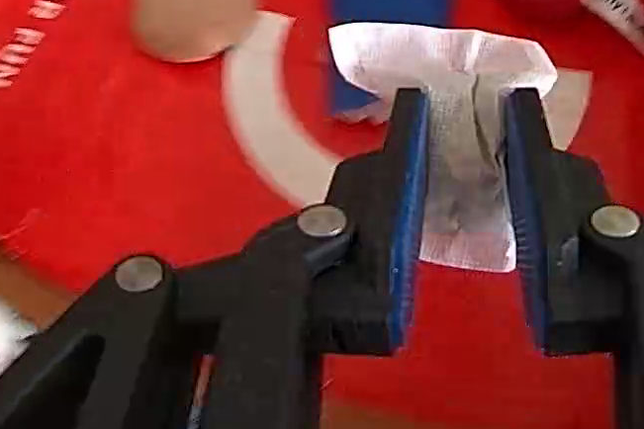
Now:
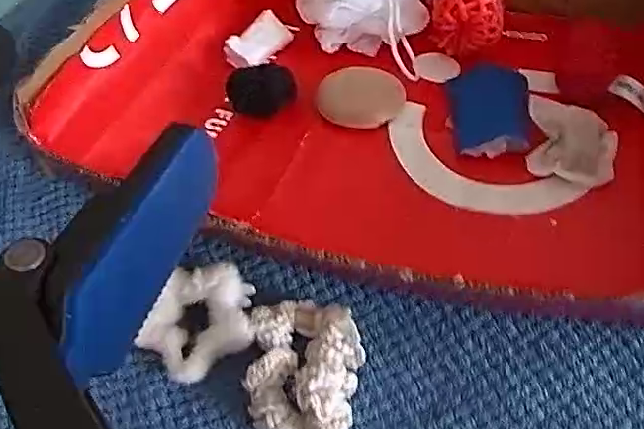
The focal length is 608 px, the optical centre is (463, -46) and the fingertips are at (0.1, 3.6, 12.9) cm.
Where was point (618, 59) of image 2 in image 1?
out of view
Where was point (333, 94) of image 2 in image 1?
[153, 5]
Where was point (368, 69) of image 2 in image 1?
out of view
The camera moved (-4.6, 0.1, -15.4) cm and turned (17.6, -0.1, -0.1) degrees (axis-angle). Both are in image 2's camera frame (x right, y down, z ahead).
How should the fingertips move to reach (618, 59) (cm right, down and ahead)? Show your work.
Match in image 1: out of view, so can't triangulate
Estimated depth ≈ 37.5 cm
Right of the camera ≈ 9.9 cm
Down from the camera ≈ 6.7 cm
From the fingertips = (right, down, depth) - fingertips = (9.9, 6.7, 37.5) - (0.1, 3.6, 12.9) = (9.8, 3.1, 24.6) cm
Would closing now pinch that exact spot? no
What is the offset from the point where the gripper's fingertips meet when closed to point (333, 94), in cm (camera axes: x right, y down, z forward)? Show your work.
Match in image 1: (153, 5)
Lens distortion: too large to triangulate
Estimated depth ≈ 36.1 cm
Right of the camera ≈ -8.0 cm
Down from the camera ≈ 8.6 cm
From the fingertips = (right, down, depth) - fingertips = (-8.0, 8.6, 36.1) - (0.1, 3.6, 12.9) = (-8.1, 5.0, 23.2) cm
Would closing now pinch that exact spot? no
